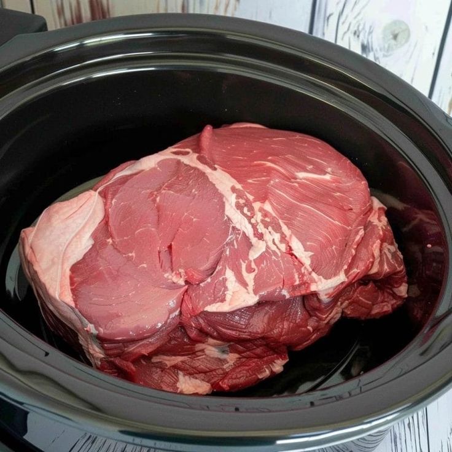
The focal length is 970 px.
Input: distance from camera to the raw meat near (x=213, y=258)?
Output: 0.597 meters.
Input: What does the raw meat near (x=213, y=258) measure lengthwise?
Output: 0.225 meters.
